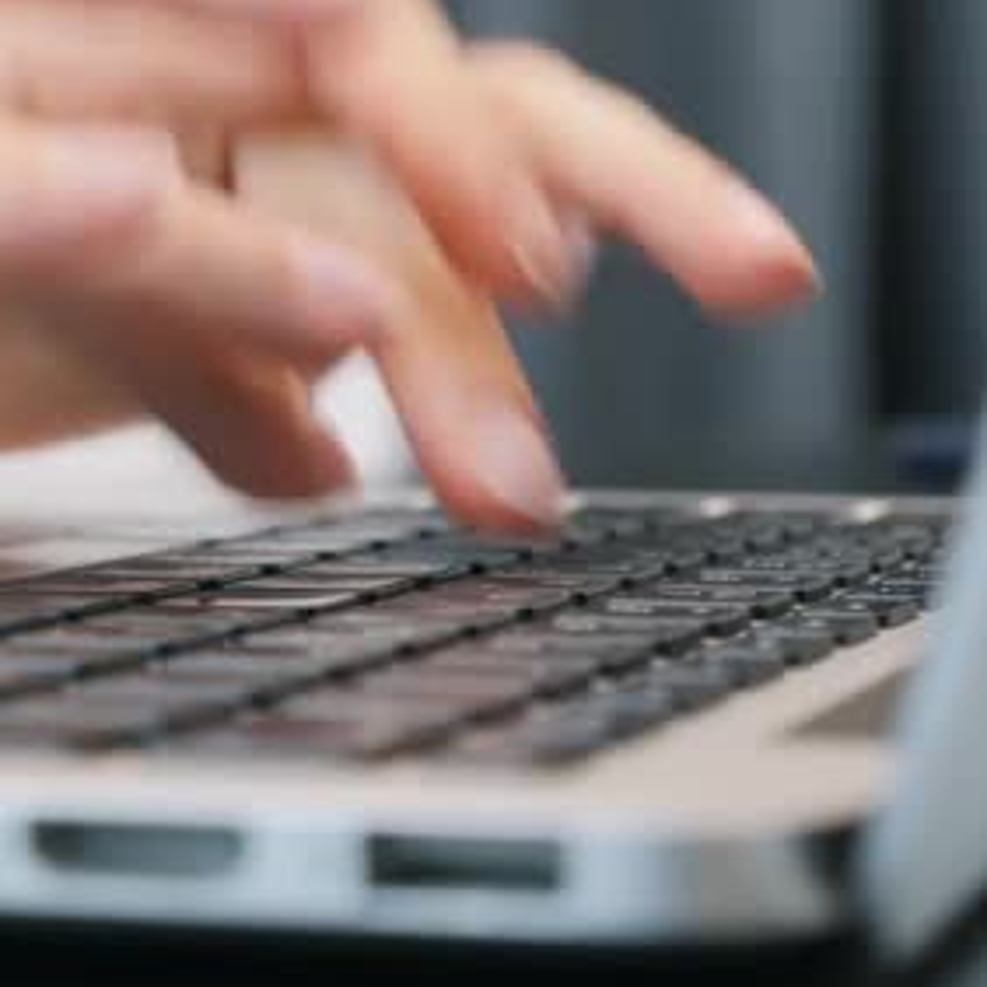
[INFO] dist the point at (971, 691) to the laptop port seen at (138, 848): 5.9 centimeters
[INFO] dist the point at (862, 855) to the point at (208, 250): 16.5 centimeters
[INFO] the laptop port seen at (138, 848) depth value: 32.8 centimeters
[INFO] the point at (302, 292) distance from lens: 47.9 centimeters
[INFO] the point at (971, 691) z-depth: 32.2 centimeters
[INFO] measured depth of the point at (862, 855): 32.6 centimeters
